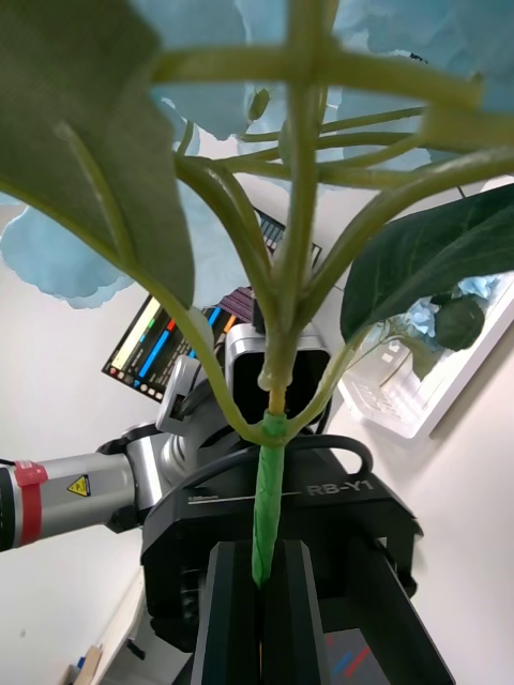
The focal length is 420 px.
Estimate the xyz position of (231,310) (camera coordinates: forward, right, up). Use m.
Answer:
(2.059, -0.096, 0.161)

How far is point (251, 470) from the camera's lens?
195mm

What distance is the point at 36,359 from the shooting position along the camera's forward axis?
7.688 feet

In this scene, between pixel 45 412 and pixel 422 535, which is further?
pixel 45 412

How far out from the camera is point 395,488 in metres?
0.68

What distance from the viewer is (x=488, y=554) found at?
466mm

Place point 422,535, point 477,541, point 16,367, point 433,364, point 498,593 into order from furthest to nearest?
point 16,367, point 433,364, point 422,535, point 477,541, point 498,593

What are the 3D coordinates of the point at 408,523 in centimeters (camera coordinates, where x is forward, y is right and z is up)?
(18.5, 7.0, -8.0)

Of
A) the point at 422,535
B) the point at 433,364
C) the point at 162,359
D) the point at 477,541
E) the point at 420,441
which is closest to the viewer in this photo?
the point at 477,541

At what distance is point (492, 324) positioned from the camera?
59.2cm

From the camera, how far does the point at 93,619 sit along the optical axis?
9.457ft

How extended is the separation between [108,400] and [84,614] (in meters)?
1.66

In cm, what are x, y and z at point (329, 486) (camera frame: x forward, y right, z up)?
(18.8, 3.5, -6.4)

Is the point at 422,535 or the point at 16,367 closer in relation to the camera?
the point at 422,535

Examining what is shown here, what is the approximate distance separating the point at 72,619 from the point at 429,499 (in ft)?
10.45

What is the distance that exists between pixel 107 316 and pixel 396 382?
6.131ft

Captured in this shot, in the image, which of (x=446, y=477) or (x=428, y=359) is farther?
(x=428, y=359)

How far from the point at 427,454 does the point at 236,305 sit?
59.01 inches

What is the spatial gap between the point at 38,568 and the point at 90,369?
4.876 feet

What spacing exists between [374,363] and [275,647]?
32.57 inches

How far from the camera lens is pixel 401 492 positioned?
0.66 metres

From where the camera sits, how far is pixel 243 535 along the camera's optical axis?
0.17 metres

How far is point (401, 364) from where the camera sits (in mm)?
836
